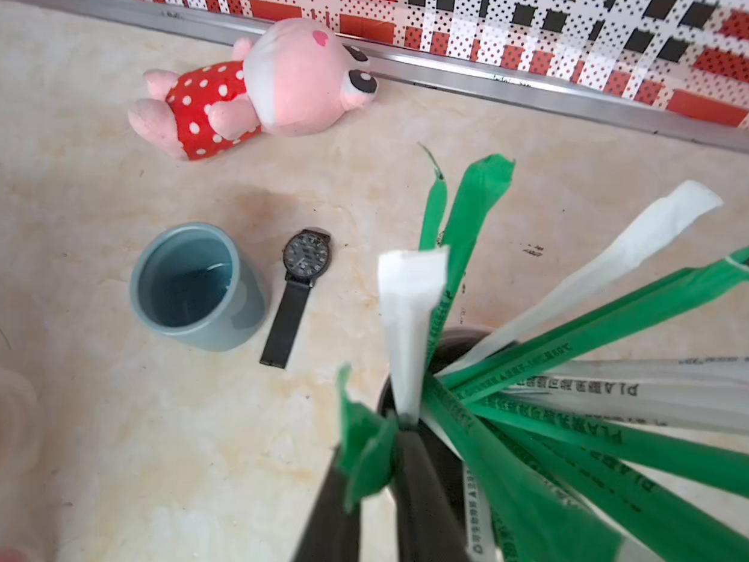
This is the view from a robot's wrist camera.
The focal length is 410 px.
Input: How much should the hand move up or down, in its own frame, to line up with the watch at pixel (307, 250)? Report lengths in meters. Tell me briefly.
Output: It's 0.074 m down in the gripper's frame.
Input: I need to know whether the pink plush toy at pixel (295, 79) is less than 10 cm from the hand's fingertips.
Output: No.
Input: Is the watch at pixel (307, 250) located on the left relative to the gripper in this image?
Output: Yes.
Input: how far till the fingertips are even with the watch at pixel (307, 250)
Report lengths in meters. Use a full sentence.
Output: Ignoring sideways offset, the watch at pixel (307, 250) is ahead of the fingertips along the approach axis by 0.247 m.
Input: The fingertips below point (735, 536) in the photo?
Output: No.
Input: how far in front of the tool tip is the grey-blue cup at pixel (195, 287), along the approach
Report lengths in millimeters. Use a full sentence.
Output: Moving straight along its axis, the tool tip reaches the level of the grey-blue cup at pixel (195, 287) after 216 mm.
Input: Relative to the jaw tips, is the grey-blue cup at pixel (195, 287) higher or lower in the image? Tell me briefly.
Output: The grey-blue cup at pixel (195, 287) is higher in the image.
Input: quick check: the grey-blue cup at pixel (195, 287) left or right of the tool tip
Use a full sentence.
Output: To center on the grey-blue cup at pixel (195, 287), the arm must translate left.
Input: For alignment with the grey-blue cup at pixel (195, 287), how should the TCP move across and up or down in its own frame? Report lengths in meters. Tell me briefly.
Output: Shift 0.148 m left and 0.090 m down.
